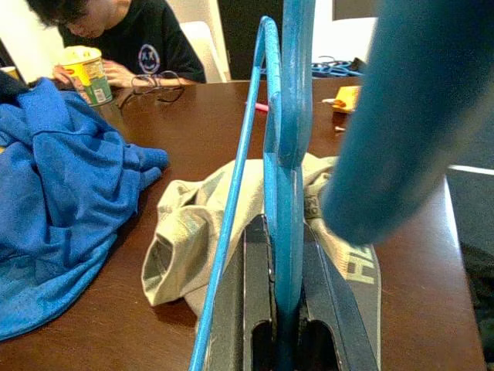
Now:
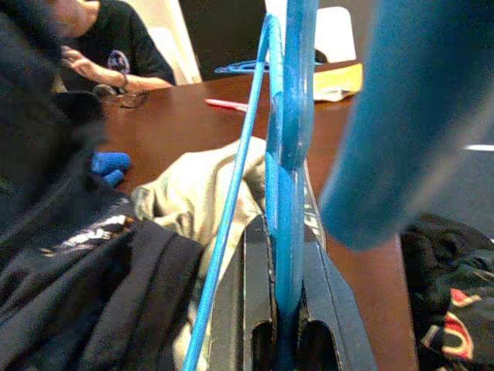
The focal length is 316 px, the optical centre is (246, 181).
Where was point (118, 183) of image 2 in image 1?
[156, 180]
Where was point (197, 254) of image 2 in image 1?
hidden
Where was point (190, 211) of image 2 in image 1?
hidden
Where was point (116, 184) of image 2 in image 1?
[154, 181]
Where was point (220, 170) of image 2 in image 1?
hidden
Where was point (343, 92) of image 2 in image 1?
hidden
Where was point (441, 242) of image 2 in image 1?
[483, 278]
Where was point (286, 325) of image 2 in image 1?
on the gripper
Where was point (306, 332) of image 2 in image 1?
on the gripper
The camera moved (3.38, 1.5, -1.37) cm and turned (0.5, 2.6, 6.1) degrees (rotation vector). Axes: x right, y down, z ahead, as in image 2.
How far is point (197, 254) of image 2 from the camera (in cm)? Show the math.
In image 1: hidden, so can't triangulate
Depth ~ 19.6 cm
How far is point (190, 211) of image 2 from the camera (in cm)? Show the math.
In image 1: hidden, so can't triangulate
Depth ~ 22.5 cm
